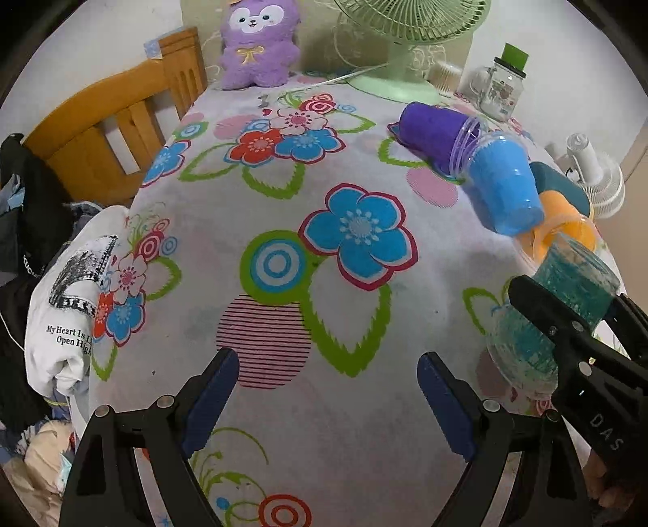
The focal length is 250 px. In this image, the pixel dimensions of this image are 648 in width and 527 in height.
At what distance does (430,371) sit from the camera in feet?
0.323

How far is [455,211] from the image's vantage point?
0.648 feet

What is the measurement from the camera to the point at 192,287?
15.3 centimetres

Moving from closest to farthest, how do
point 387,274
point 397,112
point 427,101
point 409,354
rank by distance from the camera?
point 409,354 < point 387,274 < point 397,112 < point 427,101

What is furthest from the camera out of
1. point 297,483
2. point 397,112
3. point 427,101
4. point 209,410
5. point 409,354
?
point 427,101

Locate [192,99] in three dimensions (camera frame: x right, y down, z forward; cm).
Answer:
(-26.5, -36.2, 33.8)

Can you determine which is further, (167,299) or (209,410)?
(167,299)

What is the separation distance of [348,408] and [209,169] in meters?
0.237

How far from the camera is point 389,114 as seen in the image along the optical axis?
27.8 centimetres

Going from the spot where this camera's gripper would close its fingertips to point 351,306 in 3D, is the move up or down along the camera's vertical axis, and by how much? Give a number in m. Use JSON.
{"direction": "up", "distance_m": 0.020}

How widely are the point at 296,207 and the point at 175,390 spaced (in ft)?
0.515

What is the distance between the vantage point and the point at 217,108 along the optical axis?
27.9 centimetres

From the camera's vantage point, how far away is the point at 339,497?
0.331ft

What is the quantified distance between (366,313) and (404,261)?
0.162 feet

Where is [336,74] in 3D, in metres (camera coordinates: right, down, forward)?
(0.020, -0.406, 0.360)

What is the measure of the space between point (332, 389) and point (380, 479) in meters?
0.064

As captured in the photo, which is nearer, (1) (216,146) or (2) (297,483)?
(2) (297,483)

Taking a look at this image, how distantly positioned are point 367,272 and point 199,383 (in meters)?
0.122

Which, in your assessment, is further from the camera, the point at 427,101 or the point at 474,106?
the point at 474,106

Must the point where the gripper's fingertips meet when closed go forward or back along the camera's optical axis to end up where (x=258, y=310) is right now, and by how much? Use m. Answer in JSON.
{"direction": "forward", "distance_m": 0.019}

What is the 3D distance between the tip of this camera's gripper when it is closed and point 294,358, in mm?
21

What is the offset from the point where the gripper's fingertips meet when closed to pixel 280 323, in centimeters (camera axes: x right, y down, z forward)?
(-2.7, -1.0, 1.6)

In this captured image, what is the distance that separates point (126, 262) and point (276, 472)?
0.191 m

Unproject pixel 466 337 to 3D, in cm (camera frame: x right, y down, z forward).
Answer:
(9.5, 3.7, 14.7)

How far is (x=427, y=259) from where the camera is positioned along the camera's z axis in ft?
0.566

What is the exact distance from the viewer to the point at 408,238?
180 mm

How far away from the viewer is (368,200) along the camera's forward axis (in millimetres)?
195
